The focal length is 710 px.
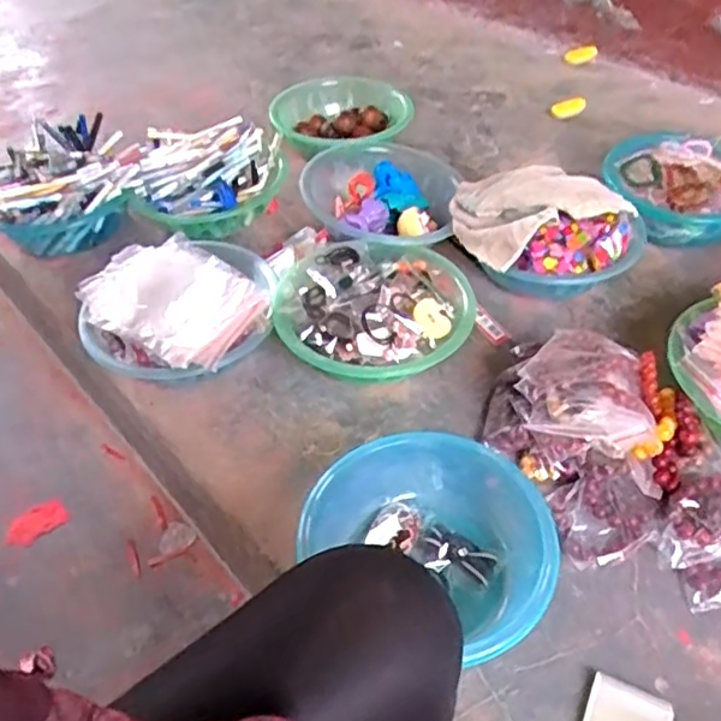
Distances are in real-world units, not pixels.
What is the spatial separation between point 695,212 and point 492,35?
0.760m

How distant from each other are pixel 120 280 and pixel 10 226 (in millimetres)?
282

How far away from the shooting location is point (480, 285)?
92.0 centimetres

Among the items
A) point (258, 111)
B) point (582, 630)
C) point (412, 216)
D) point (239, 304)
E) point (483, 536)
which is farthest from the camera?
point (258, 111)

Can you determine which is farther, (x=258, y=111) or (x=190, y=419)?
(x=258, y=111)

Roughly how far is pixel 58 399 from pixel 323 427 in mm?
521

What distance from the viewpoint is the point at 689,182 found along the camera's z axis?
38.71 inches

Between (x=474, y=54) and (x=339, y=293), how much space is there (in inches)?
31.16

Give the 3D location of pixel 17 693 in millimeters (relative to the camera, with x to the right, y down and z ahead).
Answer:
(-153, 149, 317)

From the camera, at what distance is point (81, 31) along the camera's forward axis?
145.9 centimetres

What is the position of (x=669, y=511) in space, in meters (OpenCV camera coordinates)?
(0.296, 0.144, 0.680)

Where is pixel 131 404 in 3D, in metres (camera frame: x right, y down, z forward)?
(-0.280, 0.054, 0.869)

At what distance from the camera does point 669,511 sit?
0.680 meters

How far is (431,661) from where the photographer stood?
1.307 ft

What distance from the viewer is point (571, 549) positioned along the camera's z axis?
686 millimetres

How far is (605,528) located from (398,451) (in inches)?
8.40

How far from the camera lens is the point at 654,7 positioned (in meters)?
1.310

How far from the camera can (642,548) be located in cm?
67.3

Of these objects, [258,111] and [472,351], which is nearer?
[472,351]

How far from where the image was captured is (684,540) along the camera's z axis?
0.656 m

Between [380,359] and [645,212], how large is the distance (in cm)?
46.4

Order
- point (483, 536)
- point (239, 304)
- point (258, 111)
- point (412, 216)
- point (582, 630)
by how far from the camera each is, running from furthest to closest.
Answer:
point (258, 111)
point (412, 216)
point (239, 304)
point (483, 536)
point (582, 630)

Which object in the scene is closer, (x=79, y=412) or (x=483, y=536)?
(x=483, y=536)
